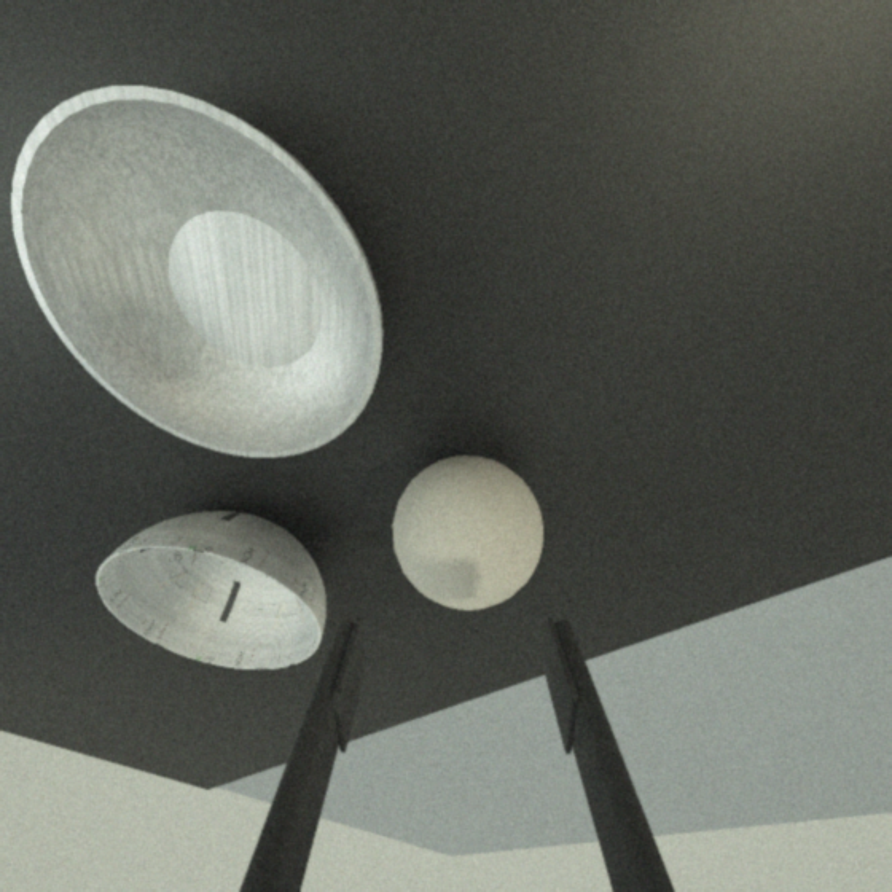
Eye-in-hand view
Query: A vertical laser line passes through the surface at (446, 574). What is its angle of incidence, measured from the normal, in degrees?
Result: Roughly 22 degrees.
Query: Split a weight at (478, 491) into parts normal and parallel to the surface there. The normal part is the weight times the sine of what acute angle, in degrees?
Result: Roughly 15 degrees.
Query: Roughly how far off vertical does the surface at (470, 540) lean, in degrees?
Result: Roughly 50 degrees.
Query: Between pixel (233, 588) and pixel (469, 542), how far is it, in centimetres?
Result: Roughly 20.0 cm.
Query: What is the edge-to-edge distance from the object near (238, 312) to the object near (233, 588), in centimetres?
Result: Roughly 4.8 cm.
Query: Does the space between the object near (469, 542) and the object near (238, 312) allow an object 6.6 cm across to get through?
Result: No.
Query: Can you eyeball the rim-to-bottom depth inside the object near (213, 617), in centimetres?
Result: Roughly 4.0 cm.
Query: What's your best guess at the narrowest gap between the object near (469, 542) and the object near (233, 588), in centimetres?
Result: Roughly 5.8 cm.
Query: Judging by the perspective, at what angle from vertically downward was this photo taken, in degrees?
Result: Roughly 36 degrees.
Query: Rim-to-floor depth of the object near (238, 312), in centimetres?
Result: Roughly 2.5 cm.
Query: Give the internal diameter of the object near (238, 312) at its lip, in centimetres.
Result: Roughly 10.7 cm.
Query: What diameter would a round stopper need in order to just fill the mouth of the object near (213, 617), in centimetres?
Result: Roughly 11.2 cm.
